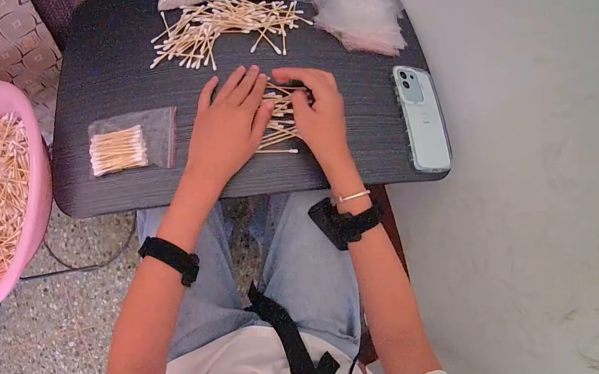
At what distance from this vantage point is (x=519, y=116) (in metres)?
0.395

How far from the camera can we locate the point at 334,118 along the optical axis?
0.344 m

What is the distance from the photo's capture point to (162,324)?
0.249 m

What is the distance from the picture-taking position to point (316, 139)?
0.346m

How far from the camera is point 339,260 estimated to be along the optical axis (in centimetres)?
41.6

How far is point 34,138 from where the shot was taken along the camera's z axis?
259mm

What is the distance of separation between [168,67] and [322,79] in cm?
20.1

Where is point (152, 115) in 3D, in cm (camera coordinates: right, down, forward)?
(-17.6, -9.2, 33.2)

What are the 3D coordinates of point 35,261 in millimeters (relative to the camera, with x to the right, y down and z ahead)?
(-803, 206, 637)

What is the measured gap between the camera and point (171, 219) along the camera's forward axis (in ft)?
0.960

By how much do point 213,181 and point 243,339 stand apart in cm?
22.5

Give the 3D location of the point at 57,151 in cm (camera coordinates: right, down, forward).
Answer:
(-31.6, -6.0, 30.5)

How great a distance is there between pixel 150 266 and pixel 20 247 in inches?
6.92

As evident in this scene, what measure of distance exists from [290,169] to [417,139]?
19.5cm

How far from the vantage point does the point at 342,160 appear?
350 millimetres

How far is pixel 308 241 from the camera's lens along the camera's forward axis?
416 millimetres

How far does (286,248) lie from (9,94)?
1.590ft

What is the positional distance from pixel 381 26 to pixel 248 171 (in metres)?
0.327
